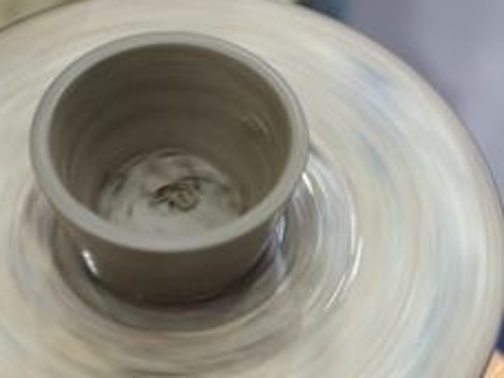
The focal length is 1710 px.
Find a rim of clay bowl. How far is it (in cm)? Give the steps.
Position in the image: (169, 239)
Edge pixels: (32, 149), (308, 147)
Size in the image = sqrt((308 - 32)**2 + (149 - 147)**2) = 276 px
Real size ~ 8.4 cm
Depth = focal length * real size / size in the image = 1710 * 8.4 / 276 = 52.0 cm
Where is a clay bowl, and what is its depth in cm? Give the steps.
Position in the image: (169, 162)
Edge pixels: (166, 34), (171, 301)
Size in the image = sqrt((171 - 166)**2 + (301 - 34)**2) = 267 px
Real size ~ 8.9 cm
Depth = focal length * real size / size in the image = 1710 * 8.9 / 267 = 57.0 cm
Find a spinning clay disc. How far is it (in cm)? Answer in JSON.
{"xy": [186, 376], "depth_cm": 54.6}
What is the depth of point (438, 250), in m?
0.567
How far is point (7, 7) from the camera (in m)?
0.696
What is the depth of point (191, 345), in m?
0.552
